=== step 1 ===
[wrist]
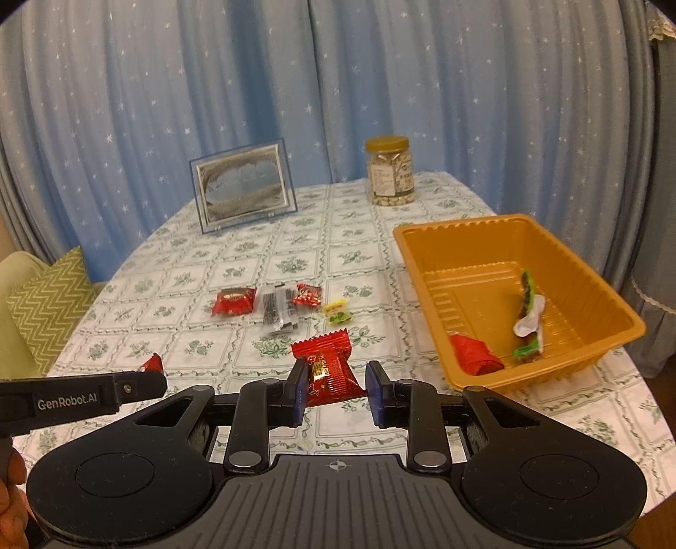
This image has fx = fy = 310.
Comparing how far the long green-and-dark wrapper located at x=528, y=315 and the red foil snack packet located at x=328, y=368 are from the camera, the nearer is the red foil snack packet.
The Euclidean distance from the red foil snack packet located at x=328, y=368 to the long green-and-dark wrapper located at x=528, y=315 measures 0.251 meters.
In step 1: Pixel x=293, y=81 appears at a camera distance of 0.695 meters.
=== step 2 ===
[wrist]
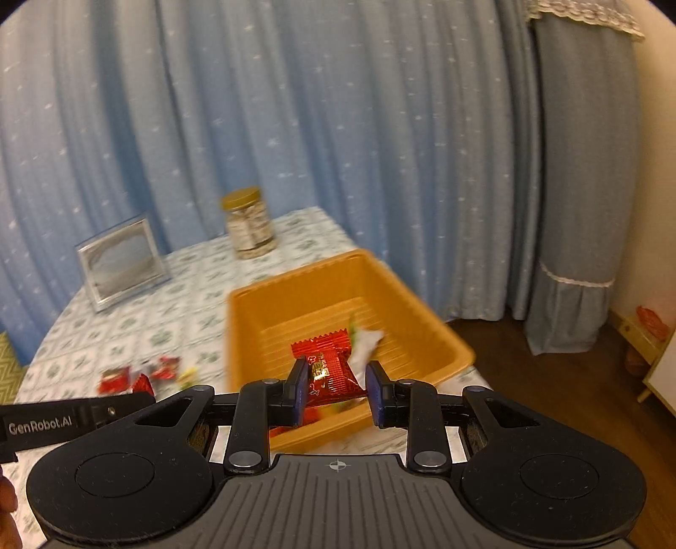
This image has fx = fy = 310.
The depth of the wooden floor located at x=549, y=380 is 1.081 meters.
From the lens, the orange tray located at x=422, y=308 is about 0.324 meters away.
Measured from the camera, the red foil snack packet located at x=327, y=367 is 0.143 meters away.
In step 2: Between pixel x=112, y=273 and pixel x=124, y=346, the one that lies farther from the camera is pixel x=112, y=273.
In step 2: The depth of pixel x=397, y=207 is 1.024 meters.
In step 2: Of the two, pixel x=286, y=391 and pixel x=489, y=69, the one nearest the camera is pixel x=286, y=391.
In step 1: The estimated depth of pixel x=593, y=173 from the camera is 0.847 meters.
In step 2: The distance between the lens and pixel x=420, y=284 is 1.143 meters.
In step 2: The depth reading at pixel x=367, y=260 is 0.442 meters.
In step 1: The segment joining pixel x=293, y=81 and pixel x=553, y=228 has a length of 1.081 meters.
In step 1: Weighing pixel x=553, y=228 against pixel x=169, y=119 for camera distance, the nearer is pixel x=169, y=119.
